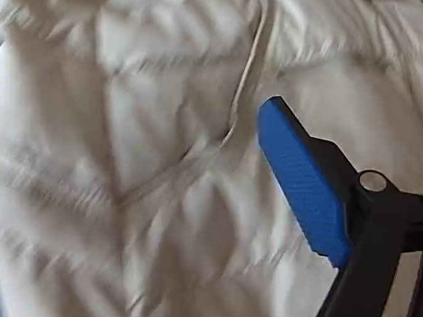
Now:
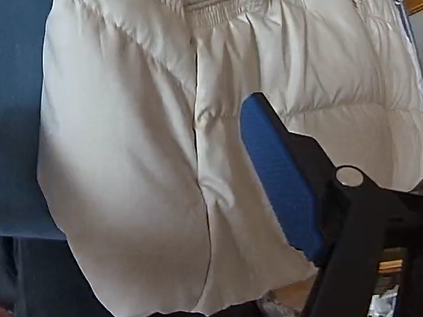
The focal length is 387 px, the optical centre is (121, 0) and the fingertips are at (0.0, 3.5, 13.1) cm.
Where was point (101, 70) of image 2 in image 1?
[18, 297]
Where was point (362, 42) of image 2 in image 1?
[392, 120]
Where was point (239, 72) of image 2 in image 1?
[194, 245]
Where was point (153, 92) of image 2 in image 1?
[75, 302]
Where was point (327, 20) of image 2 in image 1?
[334, 127]
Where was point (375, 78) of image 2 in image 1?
[418, 146]
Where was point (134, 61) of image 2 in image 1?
[51, 282]
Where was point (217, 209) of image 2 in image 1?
out of view
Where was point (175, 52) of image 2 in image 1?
[99, 258]
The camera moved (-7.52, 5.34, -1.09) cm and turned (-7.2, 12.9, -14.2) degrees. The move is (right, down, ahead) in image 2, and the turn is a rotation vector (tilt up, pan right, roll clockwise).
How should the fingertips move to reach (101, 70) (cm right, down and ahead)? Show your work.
Match in image 1: (18, 297)
Lens distortion: too large to triangulate
Depth by eye ≈ 11.4 cm
Right of the camera = (x − centre x) × depth ÷ focal length = (101 − 121) × 11.4 ÷ 387 = -0.6 cm
Down from the camera = (y − centre y) × depth ÷ focal length = (70 − 0) × 11.4 ÷ 387 = 2.1 cm
From the fingertips = (right, down, depth) − fingertips = (-0.6, 2.1, 11.4) − (0.0, 3.5, 13.1) = (-0.6, -1.4, -1.7) cm
Would the fingertips close on that exact spot? maybe
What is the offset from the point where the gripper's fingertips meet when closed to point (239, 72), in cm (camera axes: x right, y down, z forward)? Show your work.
Match in image 1: (194, 245)
Lens distortion: large, but it has little effect on this depth
Corrected for the turn = (194, 245) rotated by (7.2, -12.9, 14.2) degrees = (53, 181)
Disparity in x = 53 − 239 = -186 px
Pixels from centre = 53 − 121 = -68 px
Depth = (focal length × move right − pixels from centre × move ahead) ÷ disparity = (387 × (-7.52) − (-68) × (-1.09)) ÷ (-186) = (-2910.24 − 74.12) ÷ (-186) = -2984.36 ÷ (-186) = 16.0 cm
Right of the camera ≈ 5.1 cm
Down from the camera ≈ 3.1 cm
From the fingertips = (right, down, depth) − fingertips = (5.1, 3.1, 16.0) − (0.0, 3.5, 13.1) = (5.1, -0.4, 2.9) cm
Would the fingertips close on that exact spot? no
